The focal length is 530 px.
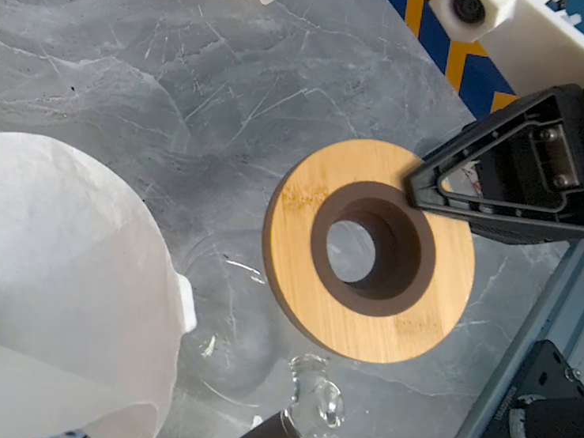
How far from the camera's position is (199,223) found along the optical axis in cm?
42.2

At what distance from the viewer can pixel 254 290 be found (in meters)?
0.436

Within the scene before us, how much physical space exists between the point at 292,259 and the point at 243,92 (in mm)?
269

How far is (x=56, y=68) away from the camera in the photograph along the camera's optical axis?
37.9 cm

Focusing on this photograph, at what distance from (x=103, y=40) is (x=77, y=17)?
0.028 meters

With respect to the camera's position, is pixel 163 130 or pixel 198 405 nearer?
pixel 198 405

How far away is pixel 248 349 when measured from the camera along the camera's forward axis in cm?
41.6

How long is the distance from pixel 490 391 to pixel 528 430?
38 mm

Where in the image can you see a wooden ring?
[386,327]

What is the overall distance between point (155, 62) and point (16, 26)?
123 millimetres

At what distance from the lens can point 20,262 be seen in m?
0.192

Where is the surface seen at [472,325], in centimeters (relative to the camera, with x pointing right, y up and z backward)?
(15.3, -9.0, -59.1)

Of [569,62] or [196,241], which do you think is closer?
[569,62]

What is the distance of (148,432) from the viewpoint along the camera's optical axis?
159mm

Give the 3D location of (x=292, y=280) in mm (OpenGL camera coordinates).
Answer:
(-2, -26, -267)

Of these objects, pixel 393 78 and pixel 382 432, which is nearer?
pixel 382 432

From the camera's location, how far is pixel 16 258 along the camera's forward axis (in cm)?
19.0

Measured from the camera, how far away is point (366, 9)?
2.204 feet
